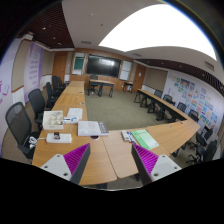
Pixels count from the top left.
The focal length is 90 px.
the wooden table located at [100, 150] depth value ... 0.6 m
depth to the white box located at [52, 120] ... 0.7 m
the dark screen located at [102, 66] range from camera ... 5.2 m
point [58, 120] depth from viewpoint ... 0.7 m
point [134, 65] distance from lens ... 6.0 m
